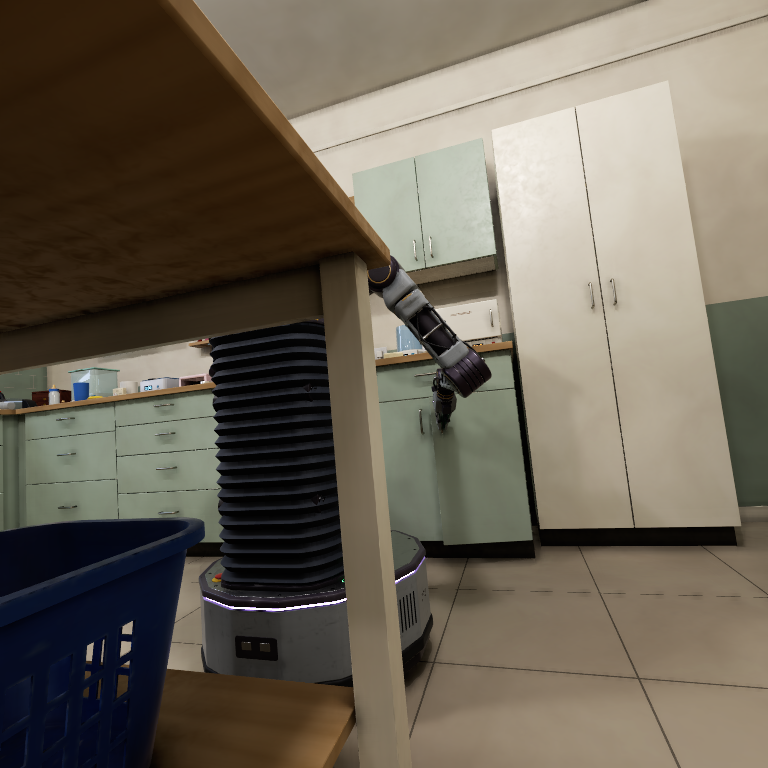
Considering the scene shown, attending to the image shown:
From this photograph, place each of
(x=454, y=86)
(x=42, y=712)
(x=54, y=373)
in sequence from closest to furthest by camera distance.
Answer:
1. (x=42, y=712)
2. (x=454, y=86)
3. (x=54, y=373)

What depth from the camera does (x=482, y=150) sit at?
215.8cm

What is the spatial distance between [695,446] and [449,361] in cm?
120.8

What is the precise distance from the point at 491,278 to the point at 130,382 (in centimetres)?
231.6

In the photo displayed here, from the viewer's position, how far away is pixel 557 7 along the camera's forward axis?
2.184m

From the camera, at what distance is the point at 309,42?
88.68 inches

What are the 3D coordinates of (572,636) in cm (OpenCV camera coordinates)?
(49.2, 66.0, 110.7)

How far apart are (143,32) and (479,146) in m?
2.242

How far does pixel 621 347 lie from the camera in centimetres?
174.5

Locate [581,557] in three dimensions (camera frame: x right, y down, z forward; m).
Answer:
(0.780, 0.685, 1.673)

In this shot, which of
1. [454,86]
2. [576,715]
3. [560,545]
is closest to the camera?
[576,715]

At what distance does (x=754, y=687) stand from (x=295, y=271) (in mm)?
1204

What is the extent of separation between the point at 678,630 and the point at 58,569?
4.512 ft

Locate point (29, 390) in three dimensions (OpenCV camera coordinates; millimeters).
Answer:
(-2668, 49, 3190)

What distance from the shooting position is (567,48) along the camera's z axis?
7.535 feet

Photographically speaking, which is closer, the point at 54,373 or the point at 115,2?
the point at 115,2

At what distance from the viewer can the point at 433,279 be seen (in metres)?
2.404

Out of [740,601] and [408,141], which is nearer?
[740,601]

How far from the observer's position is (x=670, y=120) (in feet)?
5.713

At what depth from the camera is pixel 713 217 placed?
204.7 centimetres

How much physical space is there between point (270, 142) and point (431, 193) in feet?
6.722

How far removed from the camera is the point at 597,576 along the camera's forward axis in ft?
4.844

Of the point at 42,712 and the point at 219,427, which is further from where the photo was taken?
the point at 219,427
